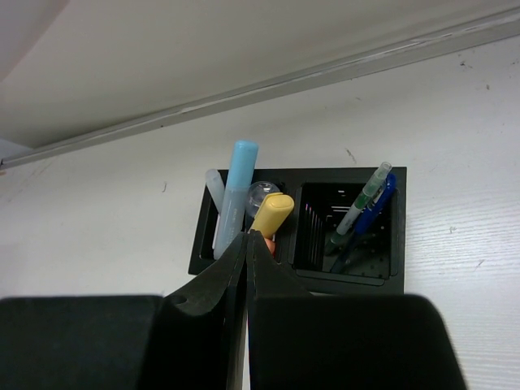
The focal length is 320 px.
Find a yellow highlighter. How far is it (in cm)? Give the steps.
Position in the image: (277, 206)
Endpoints: (260, 205), (283, 221)
Apparent size = √((283 - 260)² + (221 - 205)²) = 28 px
True size ≈ 2.2 cm
Depth = focal length · true size / apparent size = 320 · 2.2 / 28 = 25.1 cm
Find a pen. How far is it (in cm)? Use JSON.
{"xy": [369, 215], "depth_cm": 26.6}
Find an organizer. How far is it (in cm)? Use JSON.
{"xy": [323, 192], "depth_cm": 29.7}
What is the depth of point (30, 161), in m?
0.70
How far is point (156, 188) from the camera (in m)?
0.53
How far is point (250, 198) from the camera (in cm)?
28.4
